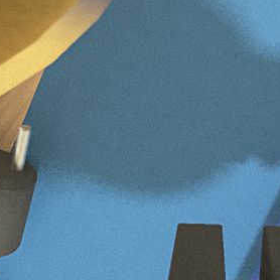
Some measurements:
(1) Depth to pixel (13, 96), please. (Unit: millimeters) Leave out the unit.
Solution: 181
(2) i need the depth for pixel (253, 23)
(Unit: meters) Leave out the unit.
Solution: 0.162
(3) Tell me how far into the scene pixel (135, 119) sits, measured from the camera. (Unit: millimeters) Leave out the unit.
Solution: 179
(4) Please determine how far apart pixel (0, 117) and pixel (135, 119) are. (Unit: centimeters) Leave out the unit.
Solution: 4.6
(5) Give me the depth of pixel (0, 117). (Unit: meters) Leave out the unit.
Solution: 0.185
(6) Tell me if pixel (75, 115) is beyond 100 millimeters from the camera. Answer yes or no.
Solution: Yes
